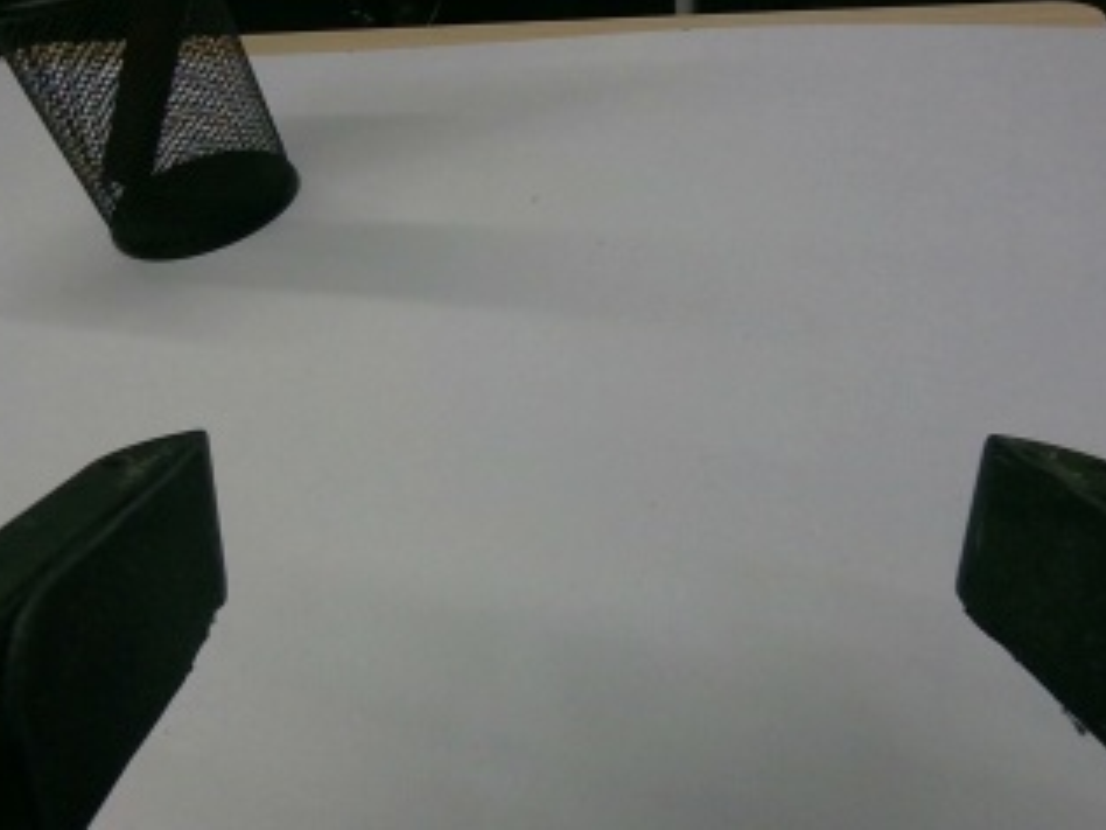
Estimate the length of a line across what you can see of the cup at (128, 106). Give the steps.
Actual span ~ 8.0 cm
Edges: (59, 153), (237, 35)
Span in the image = sqrt((237 - 59)**2 + (153 - 35)**2) = 214 px
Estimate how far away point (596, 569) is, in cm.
17.3
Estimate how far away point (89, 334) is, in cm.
27.7
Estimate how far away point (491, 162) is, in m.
0.32
